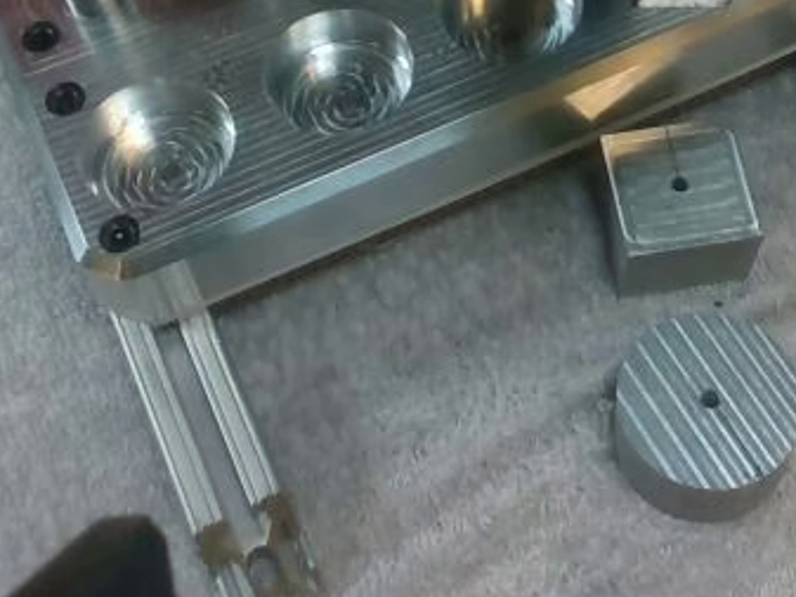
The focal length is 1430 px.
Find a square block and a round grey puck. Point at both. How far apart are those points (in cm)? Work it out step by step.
Square block: pixel (681, 213), depth ≈ 40.3 cm
Round grey puck: pixel (707, 390), depth ≈ 37.8 cm
Difference across the image ≈ 4.6 cm
Depth difference = 40.3 − 37.8 = 2.5 cm
Distance = √(difference across the image² + depth difference²) = √(4.6² + 2.5²) = 5.2 cm
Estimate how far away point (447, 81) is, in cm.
39.3
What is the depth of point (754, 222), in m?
0.401
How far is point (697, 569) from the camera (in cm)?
38.3
